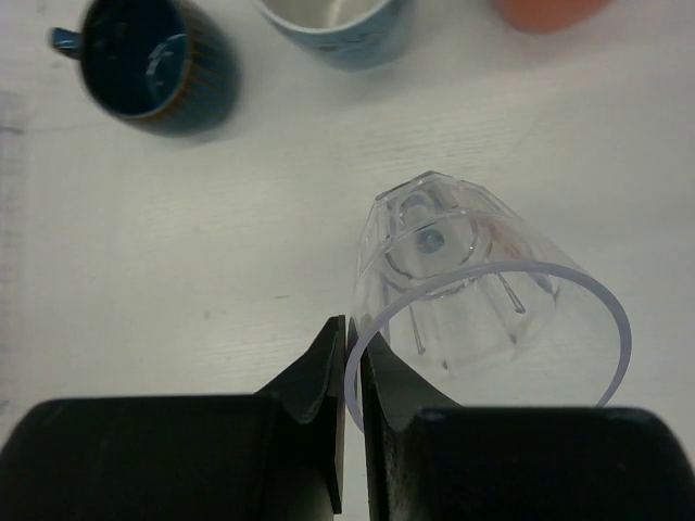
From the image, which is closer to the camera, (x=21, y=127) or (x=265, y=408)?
(x=265, y=408)

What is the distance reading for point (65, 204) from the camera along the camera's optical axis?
0.334 metres

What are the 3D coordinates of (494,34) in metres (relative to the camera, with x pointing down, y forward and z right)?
(-0.147, 0.266, 0.087)

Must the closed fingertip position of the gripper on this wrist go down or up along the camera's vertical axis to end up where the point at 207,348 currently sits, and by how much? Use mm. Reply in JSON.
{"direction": "down", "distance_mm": 45}

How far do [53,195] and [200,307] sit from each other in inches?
5.88

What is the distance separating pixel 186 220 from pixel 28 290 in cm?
15.8

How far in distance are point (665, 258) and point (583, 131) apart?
95 millimetres

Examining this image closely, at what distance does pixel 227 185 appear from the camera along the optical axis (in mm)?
309

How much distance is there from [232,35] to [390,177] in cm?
14.8

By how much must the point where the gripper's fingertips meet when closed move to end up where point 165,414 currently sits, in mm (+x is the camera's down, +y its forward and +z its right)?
(-6, -116, -14)

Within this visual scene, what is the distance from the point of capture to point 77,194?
13.04 inches

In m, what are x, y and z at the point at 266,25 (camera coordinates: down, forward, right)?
(-0.165, 0.289, -0.061)

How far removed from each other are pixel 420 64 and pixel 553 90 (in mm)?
85

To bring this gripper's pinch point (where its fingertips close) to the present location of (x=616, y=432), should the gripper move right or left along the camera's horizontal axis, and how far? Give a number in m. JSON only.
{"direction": "right", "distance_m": 0.021}

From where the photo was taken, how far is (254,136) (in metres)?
0.301

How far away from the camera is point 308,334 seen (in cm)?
31.4

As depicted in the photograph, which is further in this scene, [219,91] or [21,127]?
[21,127]

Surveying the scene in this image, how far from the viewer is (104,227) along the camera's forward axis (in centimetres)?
33.1

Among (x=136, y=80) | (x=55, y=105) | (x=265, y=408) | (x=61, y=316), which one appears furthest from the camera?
(x=61, y=316)

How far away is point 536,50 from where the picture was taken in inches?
10.37

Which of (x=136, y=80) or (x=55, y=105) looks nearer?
(x=136, y=80)

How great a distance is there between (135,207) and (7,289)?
5.63 inches

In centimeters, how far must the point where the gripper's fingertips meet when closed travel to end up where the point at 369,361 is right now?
5.0

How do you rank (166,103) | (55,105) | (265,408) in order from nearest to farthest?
(265,408)
(166,103)
(55,105)

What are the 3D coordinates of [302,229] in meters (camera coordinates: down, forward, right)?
(-0.027, 0.304, -0.038)

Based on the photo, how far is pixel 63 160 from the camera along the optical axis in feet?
1.080

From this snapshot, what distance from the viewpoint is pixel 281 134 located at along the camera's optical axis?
0.297 meters
